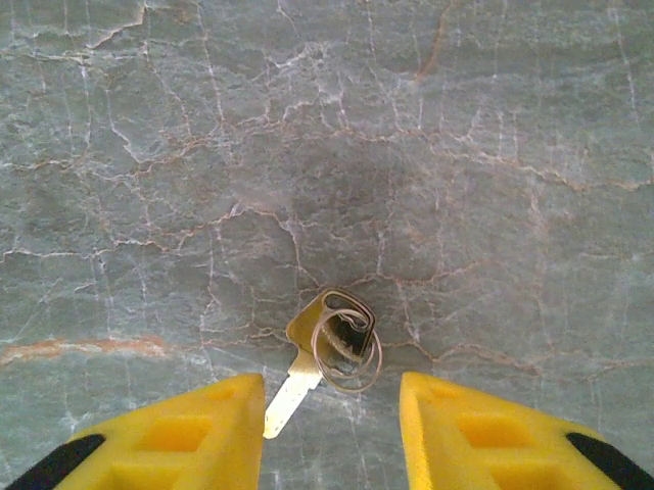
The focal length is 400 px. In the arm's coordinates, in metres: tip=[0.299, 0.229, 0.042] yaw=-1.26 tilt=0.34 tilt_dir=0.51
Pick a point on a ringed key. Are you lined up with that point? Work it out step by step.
Ringed key: at (332, 334)
Where the gripper would land: (338, 350)
Gap right in the image ≈ -0.002 m
Gap up in the image ≈ 0.005 m
Image right, in the arm's axes = (cos(yaw), sin(yaw)) = (cos(-1.26), sin(-1.26)) = (0.306, -0.952)
Image up, in the arm's axes = (-sin(yaw), cos(yaw)) = (0.952, 0.306)
Move = gap right · image right + gap up · image up = -0.002 · (0.306, -0.952) + 0.005 · (0.952, 0.306) = (0.004, 0.003) m
New position = tip + move = (0.299, 0.229) + (0.004, 0.003) = (0.303, 0.232) m
Distance to move = √(0.004² + 0.003²) = 0.005 m
Lined up (within 0.02 m)? 0.005 < 0.02, so yes
